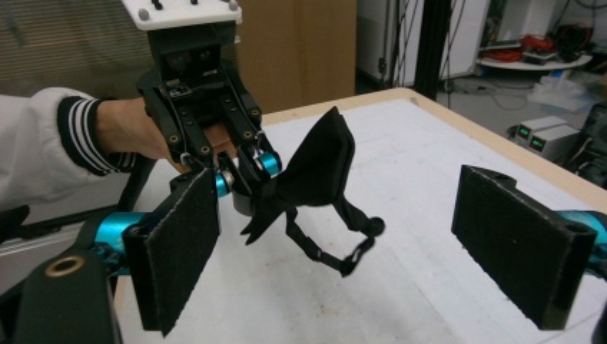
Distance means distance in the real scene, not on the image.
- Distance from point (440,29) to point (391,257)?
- 123.2 cm
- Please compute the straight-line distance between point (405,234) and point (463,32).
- 234.9 cm
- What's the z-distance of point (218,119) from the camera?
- 23.4 cm
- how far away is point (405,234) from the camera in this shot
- 33.9 cm
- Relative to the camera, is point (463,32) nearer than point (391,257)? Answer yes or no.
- no
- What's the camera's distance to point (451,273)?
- 29.4 cm
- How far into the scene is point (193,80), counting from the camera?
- 21.9 cm
